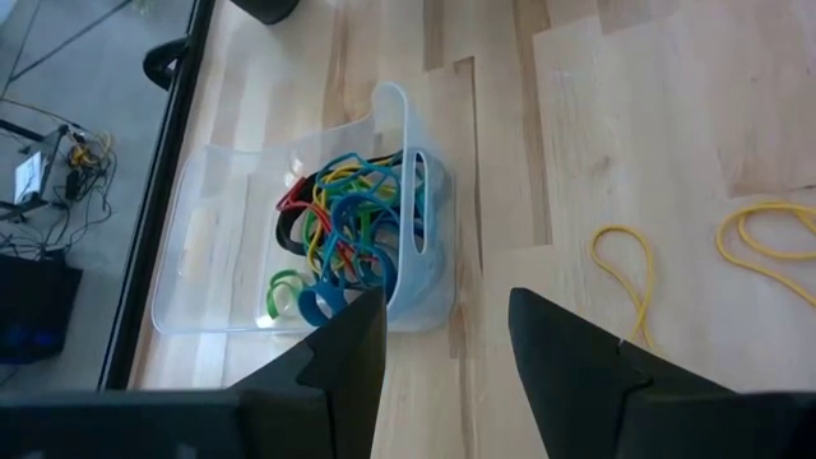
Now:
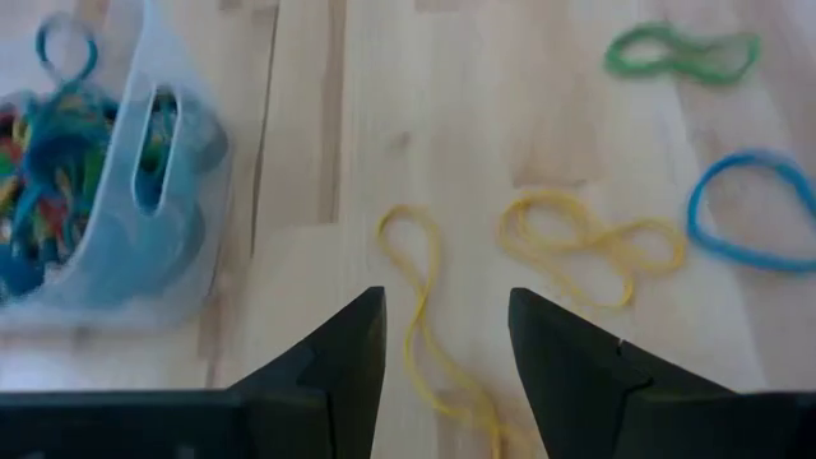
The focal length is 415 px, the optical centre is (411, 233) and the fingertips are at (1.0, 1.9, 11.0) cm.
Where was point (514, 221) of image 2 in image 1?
[734, 232]
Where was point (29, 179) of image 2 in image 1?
[331, 230]
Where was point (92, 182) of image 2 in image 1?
[367, 229]
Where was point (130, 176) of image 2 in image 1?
[410, 230]
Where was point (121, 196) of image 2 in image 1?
[409, 246]
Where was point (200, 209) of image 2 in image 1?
[441, 240]
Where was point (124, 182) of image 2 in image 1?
[409, 236]
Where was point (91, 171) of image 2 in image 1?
[365, 220]
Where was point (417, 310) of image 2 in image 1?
[637, 320]
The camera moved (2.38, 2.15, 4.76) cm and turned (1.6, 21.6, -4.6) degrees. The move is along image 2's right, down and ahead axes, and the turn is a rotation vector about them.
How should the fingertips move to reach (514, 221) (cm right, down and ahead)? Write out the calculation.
Match in image 1: (734, 232)
Lens distortion: small
Without the rotation = (734, 232) rotated by (-1.6, -21.6, 4.6) degrees = (531, 259)
Shift in y = 259 - 221 = 38 px
Pixels from centre = 259 - 233 = 26 px
Depth = (focal length × move down - pixels from centre × move ahead) / shift = (415 × 2.15 - 26 × 4.76) / 38 = (892.25 - 123.76) / 38 = 768.49 / 38 = 20.2 cm
Right of the camera = (x - centre x) × depth / focal length = (514 - 411) × 20.2 / 415 = 5.0 cm
Down from the camera = (y - centre y) × depth / focal length = (221 - 233) × 20.2 / 415 = -0.6 cm
Offset = (right, down, depth) - fingertips = (5.0, -0.6, 20.2) - (1.0, 1.9, 11.0) = (4.0, -2.5, 9.2) cm
If I closed now, would that point be between the fingertips? no
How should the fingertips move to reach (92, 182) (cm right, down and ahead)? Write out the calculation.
Match in image 1: (367, 229)
Lens distortion: small
Without the rotation = (367, 229) rotated by (-1.6, -21.6, 4.6) degrees = (194, 230)
Shift in x = 194 - 92 = 102 px
Pixels from centre = 194 - 411 = -217 px
Depth = (focal length × move right - pixels from centre × move ahead) / shift = (415 × 2.38 - (-217) × 4.76) / 102 = (987.7 - (-1032.92)) / 102 = 2020.62 / 102 = 19.8 cm
Right of the camera ≈ -15.5 cm
Down from the camera ≈ -2.4 cm
Offset = (right, down, depth) - fingertips = (-15.5, -2.4, 19.8) - (1.0, 1.9, 11.0) = (-16.5, -4.3, 8.8) cm
If I closed now, would that point be between the fingertips? no
